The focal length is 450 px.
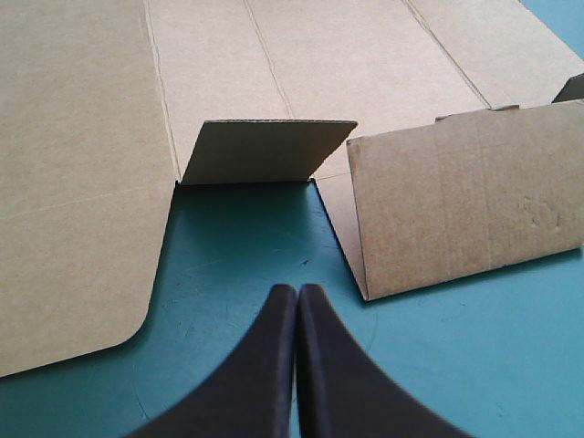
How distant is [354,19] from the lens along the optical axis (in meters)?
0.471

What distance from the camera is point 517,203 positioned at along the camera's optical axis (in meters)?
0.291

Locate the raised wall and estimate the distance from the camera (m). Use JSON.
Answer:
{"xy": [465, 205], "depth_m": 0.283}

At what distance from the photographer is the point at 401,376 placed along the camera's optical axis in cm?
25.8

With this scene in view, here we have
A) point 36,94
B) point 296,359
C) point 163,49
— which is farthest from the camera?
point 163,49

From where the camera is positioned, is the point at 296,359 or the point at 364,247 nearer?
the point at 296,359

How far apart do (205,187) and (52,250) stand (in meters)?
0.103

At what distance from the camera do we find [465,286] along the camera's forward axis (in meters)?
0.296

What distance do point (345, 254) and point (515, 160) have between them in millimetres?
123

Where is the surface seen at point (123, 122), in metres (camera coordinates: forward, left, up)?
(0.347, 0.128, 0.058)

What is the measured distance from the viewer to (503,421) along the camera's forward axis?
0.249m

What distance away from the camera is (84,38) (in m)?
0.402

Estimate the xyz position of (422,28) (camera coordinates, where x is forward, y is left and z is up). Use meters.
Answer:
(0.475, -0.138, 0.177)

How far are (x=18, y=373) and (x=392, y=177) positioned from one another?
229 mm

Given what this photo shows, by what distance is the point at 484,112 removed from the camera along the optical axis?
28.3 centimetres

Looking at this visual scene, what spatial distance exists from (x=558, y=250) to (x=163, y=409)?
0.264m

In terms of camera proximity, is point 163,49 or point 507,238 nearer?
point 507,238

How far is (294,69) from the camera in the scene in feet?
1.350
